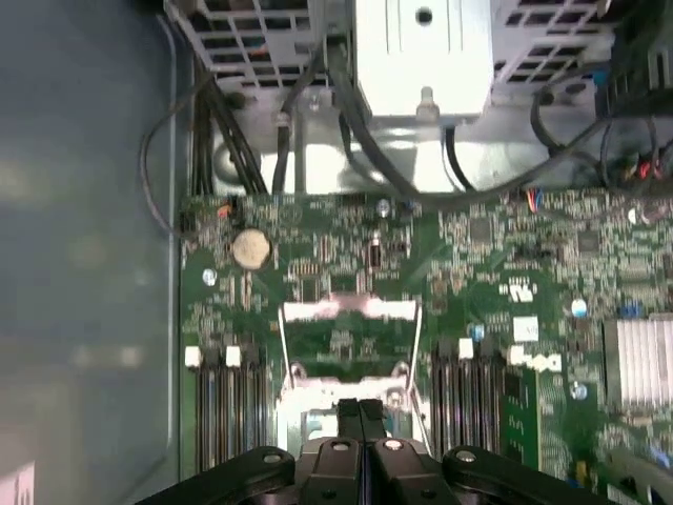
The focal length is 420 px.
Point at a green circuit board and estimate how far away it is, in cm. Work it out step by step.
Pixel: (503, 278)
Opposite edges: (181, 335), (604, 335)
Apparent span = 604 − 181 = 423 px
True span ≈ 22.5 cm
Distance from the camera = focal length × true span / apparent span = 420 × 22.5 / 423 = 22.3 cm
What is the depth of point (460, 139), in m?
0.24
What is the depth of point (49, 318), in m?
0.13
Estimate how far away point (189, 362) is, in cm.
20.5
